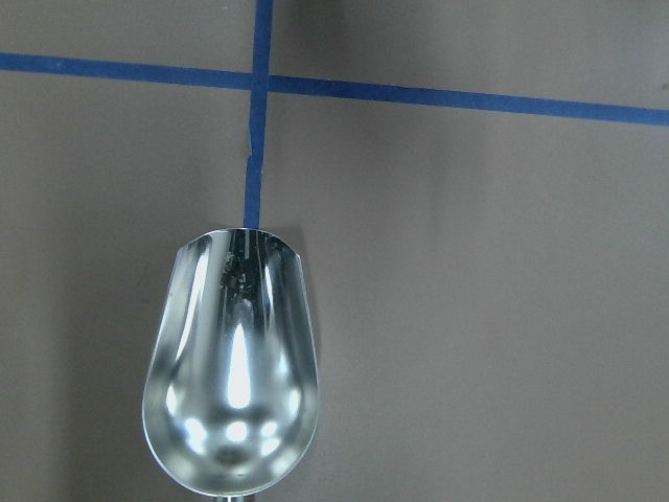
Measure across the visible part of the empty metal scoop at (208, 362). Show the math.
Physical size ~ 9.6 cm
Edge pixels: (151, 362), (316, 362)
Size in pixels = 316 - 151 = 165 px
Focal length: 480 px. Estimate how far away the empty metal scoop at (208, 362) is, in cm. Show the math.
Depth = focal length * physical size / size in pixels = 480 * 9.6 / 165 = 27.9 cm
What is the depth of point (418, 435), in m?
0.320
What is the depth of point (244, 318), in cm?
28.0
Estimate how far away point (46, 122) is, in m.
0.288
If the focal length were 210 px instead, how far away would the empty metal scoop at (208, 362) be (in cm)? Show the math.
Depth = focal length * physical size / size in pixels = 210 * 9.6 / 165 = 12.2 cm
